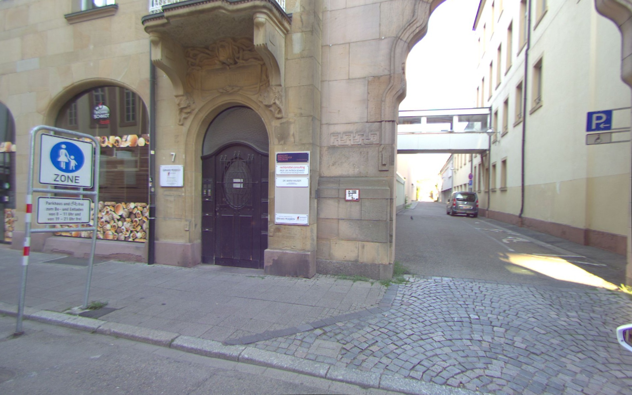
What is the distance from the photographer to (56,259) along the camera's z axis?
689 centimetres

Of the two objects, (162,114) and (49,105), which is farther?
(49,105)

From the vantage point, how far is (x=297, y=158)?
5423 millimetres

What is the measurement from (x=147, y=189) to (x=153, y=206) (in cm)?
42

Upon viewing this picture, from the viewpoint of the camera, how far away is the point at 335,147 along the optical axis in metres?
5.64

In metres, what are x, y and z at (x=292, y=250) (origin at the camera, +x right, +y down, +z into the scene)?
(-0.44, 0.82, 5.48)

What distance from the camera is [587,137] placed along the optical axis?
22.7 feet

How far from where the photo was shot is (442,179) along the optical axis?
63.8 meters

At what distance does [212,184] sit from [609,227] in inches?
353

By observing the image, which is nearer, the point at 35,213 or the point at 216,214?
the point at 35,213

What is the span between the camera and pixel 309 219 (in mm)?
5554

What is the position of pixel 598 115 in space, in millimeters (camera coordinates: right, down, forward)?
(5858, -1695, 6788)

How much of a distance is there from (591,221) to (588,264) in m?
2.66

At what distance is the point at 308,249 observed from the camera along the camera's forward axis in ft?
18.3

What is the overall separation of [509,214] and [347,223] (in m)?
13.7

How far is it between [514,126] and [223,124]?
46.0 feet

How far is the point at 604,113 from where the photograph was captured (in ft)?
21.9

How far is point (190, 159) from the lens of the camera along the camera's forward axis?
20.6 ft

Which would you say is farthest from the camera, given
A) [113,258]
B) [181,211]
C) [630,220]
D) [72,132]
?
[72,132]

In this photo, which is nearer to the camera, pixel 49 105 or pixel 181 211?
pixel 181 211

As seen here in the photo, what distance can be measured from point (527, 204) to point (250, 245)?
482 inches

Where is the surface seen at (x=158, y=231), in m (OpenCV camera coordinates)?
(-3.16, 0.60, 6.40)

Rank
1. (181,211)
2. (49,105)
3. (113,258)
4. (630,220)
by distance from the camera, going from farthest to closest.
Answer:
(49,105), (113,258), (181,211), (630,220)
